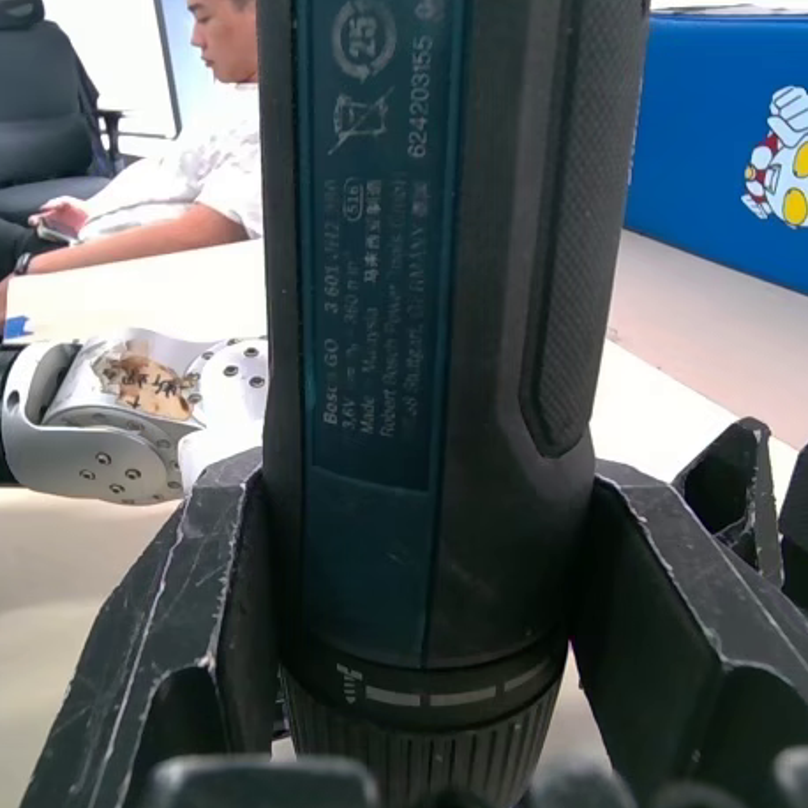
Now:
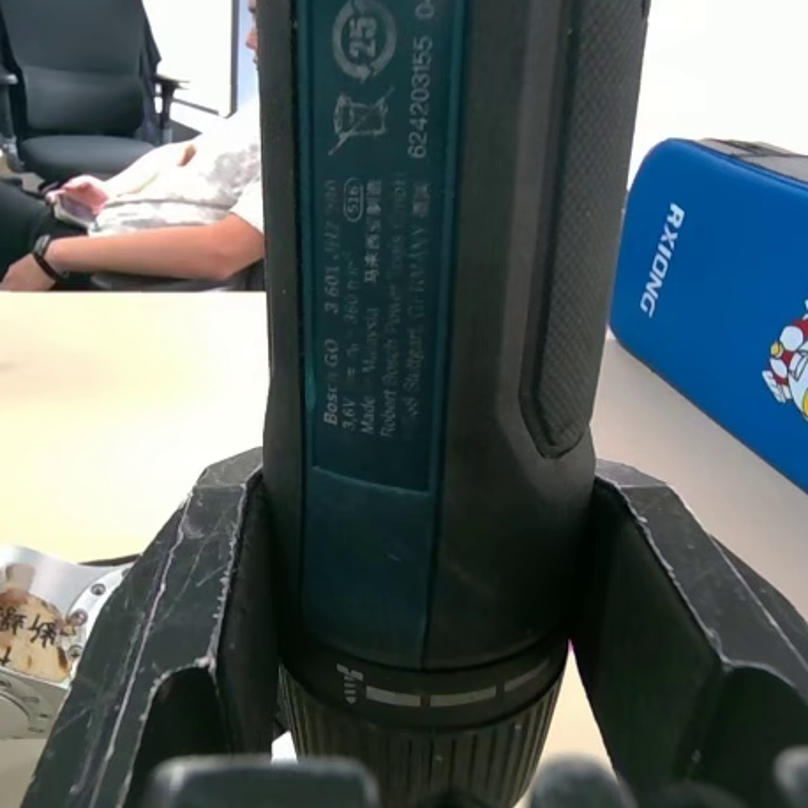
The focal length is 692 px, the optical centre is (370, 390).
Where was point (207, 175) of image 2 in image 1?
[174, 173]
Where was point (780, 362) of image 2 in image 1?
[756, 183]
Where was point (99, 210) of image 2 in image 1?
[80, 227]
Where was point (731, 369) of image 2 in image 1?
[713, 205]
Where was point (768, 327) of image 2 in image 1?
[738, 156]
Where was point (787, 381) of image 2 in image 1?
[765, 198]
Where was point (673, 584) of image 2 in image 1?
on the gripper
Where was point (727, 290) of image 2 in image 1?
[695, 134]
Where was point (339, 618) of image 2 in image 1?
on the gripper
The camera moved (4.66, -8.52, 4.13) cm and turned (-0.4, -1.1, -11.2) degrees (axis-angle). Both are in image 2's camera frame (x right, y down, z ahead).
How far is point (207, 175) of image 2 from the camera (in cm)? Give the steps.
In image 1: (174, 173)
Lens distortion: small
Without the rotation = (174, 173) rotated by (0.4, 1.1, 11.2) degrees = (234, 136)
Parallax in y = 136 - 175 = -39 px
Pixels from centre = 136 - 390 = -254 px
Depth = (focal length * move down - pixels from centre * move ahead) / parallax = (692 * (-8.52) - (-254) * 4.13) / (-39) = (-5895.84 - (-1049.02)) / (-39) = -4846.82 / (-39) = 124.3 cm
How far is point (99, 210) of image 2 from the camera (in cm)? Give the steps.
In image 1: (80, 227)
Lens distortion: small
Without the rotation = (80, 227) rotated by (0.4, 1.1, 11.2) degrees = (132, 171)
Parallax in y = 171 - 210 = -39 px
Pixels from centre = 171 - 390 = -219 px
Depth = (focal length * move down - pixels from centre * move ahead) / parallax = (692 * (-8.52) - (-219) * 4.13) / (-39) = (-5895.84 - (-904.47)) / (-39) = -4991.37 / (-39) = 128.0 cm
